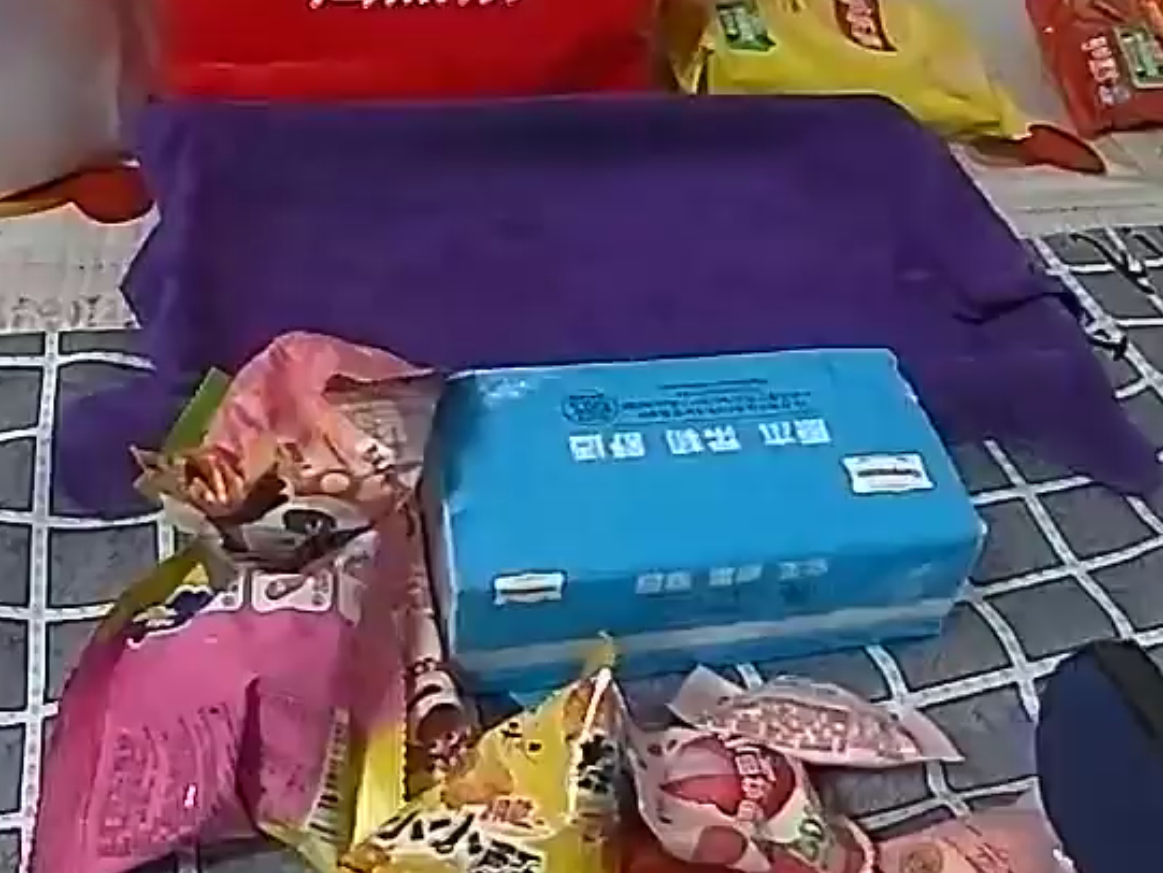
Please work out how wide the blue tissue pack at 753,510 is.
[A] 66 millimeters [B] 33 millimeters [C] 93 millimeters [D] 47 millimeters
C
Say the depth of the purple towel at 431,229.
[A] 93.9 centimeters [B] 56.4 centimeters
B
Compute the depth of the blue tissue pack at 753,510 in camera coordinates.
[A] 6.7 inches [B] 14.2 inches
B
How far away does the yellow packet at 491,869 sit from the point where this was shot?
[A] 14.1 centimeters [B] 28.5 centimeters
B
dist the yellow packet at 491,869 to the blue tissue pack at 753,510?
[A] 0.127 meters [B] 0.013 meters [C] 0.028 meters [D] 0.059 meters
A
